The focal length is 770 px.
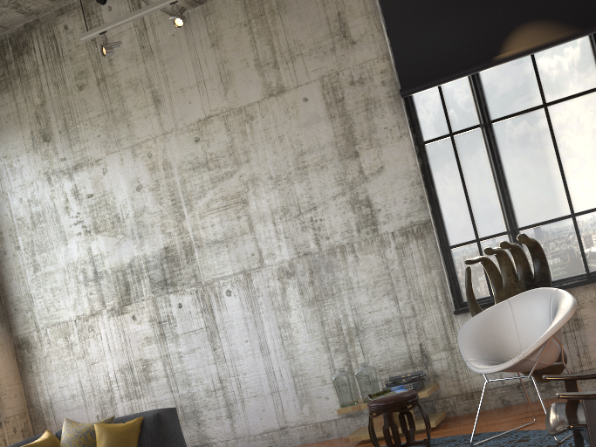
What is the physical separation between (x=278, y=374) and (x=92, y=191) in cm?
297

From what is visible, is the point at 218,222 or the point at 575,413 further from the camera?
the point at 218,222

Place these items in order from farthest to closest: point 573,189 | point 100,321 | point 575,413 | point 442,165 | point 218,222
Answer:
1. point 100,321
2. point 218,222
3. point 442,165
4. point 573,189
5. point 575,413

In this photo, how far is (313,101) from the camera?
7.81m

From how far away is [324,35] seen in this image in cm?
779

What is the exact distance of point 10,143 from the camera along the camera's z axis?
9.24 metres

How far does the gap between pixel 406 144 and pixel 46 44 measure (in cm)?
437

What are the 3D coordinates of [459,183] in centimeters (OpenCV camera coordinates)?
(153, -38, 733)

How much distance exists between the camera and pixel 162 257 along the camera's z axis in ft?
27.7

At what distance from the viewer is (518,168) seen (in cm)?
712

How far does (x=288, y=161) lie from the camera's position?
7.90 metres

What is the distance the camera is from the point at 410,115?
7.50 meters

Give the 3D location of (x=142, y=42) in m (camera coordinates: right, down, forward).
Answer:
(-1.66, -1.93, 8.59)

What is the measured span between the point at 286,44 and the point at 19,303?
14.2ft

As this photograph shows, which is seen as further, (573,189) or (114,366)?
(114,366)

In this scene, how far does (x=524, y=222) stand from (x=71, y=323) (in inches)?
202

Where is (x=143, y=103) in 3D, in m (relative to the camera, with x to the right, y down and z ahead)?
(-1.65, -1.28, 8.57)

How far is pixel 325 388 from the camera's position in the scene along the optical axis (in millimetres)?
7671

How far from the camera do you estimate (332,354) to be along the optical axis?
7652 mm

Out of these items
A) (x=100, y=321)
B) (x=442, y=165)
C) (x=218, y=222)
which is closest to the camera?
(x=442, y=165)

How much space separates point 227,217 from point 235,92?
128cm

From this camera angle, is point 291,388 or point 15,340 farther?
point 15,340

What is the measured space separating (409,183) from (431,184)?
214 mm
